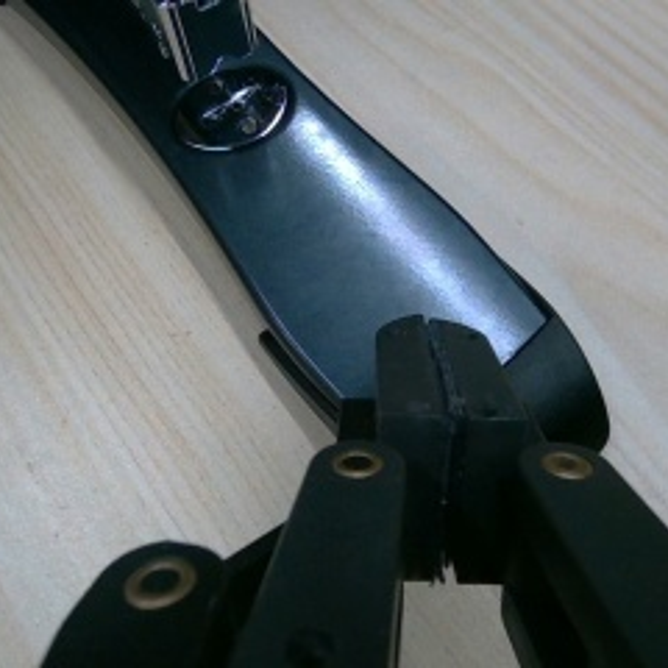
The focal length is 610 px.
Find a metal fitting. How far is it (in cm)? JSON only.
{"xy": [229, 107], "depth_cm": 13.8}
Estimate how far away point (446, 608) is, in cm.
11.3
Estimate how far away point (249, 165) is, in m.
0.133
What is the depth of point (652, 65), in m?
0.166
